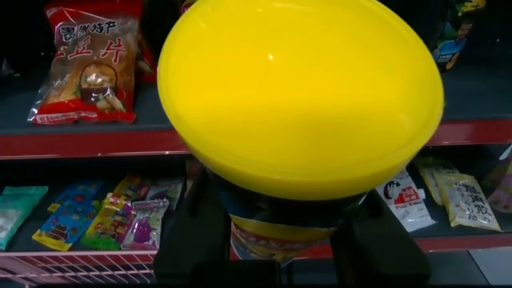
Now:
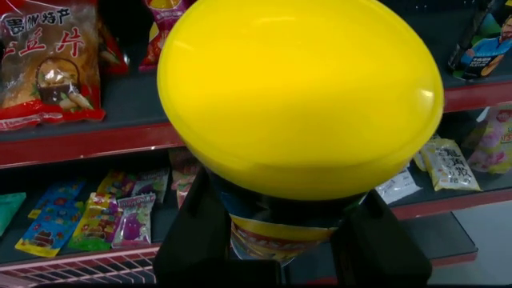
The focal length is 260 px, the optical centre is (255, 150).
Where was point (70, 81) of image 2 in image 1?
[108, 84]
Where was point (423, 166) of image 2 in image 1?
[440, 200]
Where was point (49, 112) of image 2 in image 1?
[85, 111]
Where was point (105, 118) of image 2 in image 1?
[135, 120]
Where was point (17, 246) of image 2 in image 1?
[33, 237]
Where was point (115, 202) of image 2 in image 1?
[130, 204]
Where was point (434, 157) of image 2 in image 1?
[452, 191]
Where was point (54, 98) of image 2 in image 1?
[93, 99]
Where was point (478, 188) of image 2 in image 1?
[498, 228]
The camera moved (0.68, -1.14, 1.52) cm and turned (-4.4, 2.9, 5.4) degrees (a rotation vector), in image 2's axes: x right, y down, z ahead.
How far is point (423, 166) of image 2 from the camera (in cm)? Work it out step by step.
In image 1: (440, 200)
Lens distortion: small
With the camera's turn undone = (440, 200) rotated by (4.4, -2.9, -5.4) degrees = (422, 162)
Parallax in y = 162 - 166 = -4 px, too small to triangulate
Estimated depth ≈ 81.3 cm
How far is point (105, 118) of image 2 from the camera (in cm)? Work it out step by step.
In image 1: (135, 120)
Lens distortion: small
With the camera's turn undone = (135, 120) rotated by (4.4, -2.9, -5.4) degrees = (114, 111)
Parallax in x = 114 - 105 = 9 px, too small to triangulate
Estimated depth ≈ 41.1 cm
